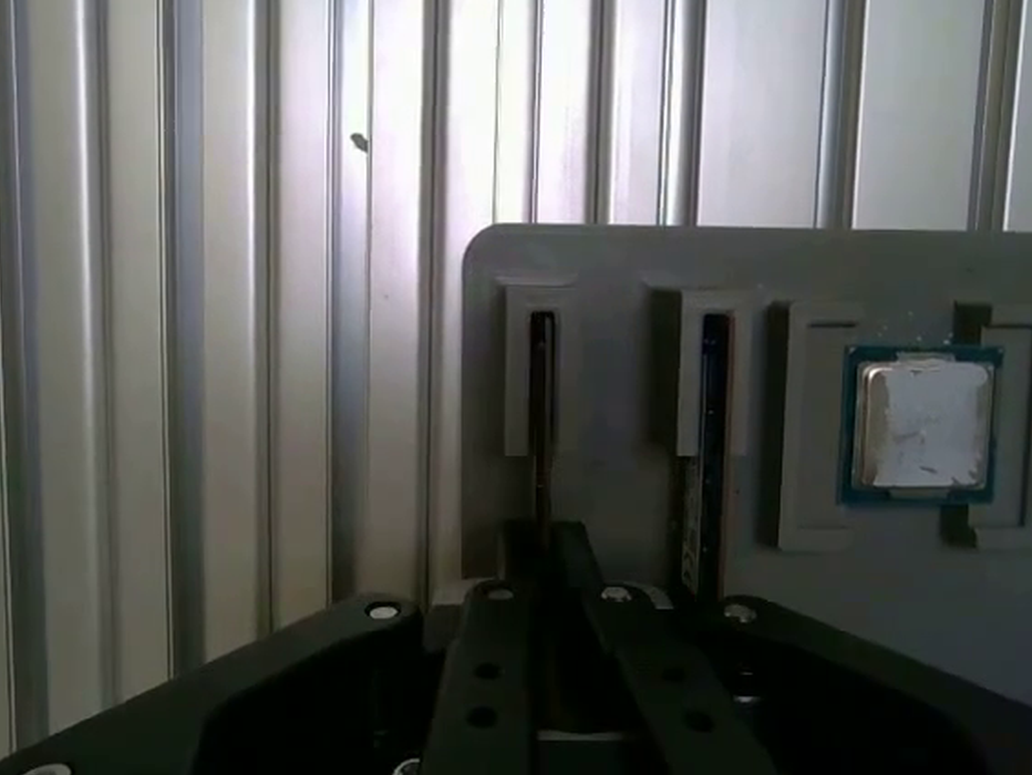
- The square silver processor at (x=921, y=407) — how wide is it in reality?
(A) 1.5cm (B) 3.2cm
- B
